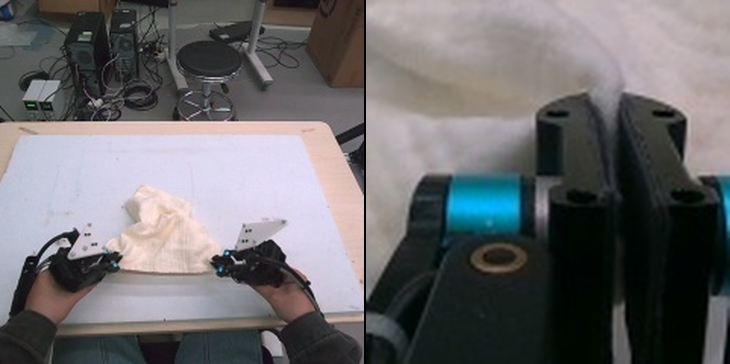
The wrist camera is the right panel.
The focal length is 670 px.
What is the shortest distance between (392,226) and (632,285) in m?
0.059

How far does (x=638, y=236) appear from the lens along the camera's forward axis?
0.282 ft

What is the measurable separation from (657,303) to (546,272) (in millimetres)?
18

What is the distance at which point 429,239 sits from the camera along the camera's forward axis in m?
0.084

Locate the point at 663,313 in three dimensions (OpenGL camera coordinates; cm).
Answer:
(1.4, -1.5, -8.2)

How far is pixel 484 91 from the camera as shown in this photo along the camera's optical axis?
13.7 cm

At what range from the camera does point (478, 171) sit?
0.122 m

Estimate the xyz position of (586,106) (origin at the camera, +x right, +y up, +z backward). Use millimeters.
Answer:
(6, 12, -107)

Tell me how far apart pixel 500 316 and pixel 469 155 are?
62mm

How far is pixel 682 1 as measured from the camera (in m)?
0.168

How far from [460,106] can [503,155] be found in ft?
0.093

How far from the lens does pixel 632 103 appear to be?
0.109 metres

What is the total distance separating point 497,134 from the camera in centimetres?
12.0

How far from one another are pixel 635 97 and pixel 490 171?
2.9 cm

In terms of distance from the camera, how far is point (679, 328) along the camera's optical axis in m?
0.082

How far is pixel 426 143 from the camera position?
0.134 m

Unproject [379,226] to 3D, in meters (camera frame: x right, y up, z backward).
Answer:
(-0.033, -0.009, -0.132)
